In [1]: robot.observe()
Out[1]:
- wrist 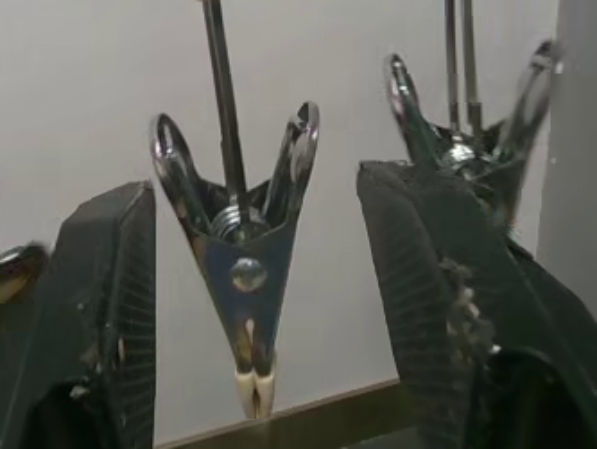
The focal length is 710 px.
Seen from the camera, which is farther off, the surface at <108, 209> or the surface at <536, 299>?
surface at <108, 209>

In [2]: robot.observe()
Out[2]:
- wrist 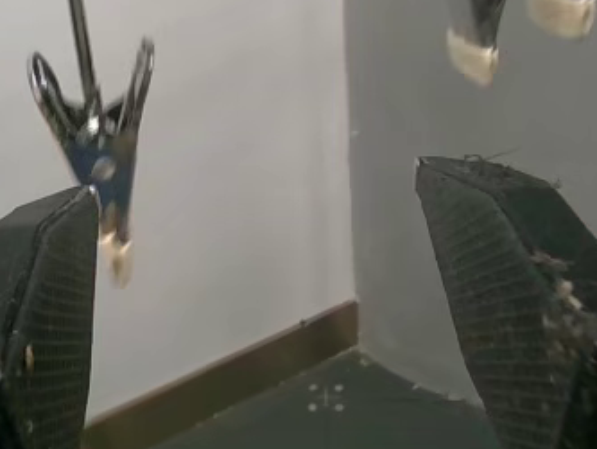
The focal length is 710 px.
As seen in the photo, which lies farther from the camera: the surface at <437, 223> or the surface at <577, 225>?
surface at <437, 223>

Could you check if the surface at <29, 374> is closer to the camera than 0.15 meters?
yes

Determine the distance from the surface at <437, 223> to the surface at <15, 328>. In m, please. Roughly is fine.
0.06

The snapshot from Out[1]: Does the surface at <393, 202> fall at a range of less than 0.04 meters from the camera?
no

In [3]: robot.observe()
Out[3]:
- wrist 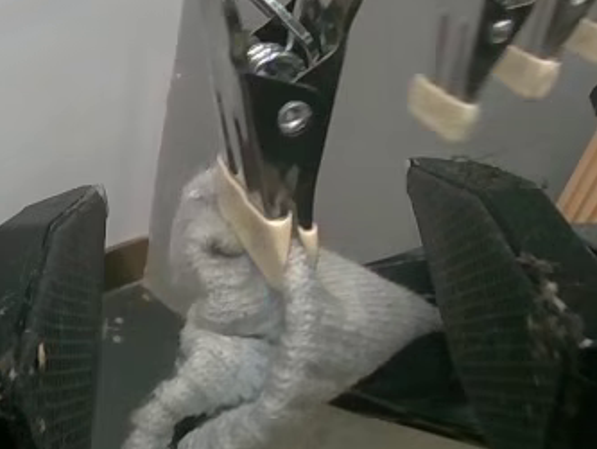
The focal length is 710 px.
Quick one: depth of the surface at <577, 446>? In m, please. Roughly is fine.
0.08

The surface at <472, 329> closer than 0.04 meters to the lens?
no

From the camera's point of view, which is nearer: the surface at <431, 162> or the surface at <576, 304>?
surface at <576, 304>

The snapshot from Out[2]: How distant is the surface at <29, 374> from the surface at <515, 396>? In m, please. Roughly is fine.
0.05

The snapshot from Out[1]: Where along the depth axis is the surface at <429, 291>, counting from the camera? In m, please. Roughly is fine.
0.08

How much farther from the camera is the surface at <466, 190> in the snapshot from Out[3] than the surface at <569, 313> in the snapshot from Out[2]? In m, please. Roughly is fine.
0.02

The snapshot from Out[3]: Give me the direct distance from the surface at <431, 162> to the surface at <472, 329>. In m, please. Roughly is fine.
0.03

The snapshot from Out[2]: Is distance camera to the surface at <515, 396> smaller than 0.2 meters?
yes

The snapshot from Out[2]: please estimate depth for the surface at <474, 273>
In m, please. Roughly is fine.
0.09

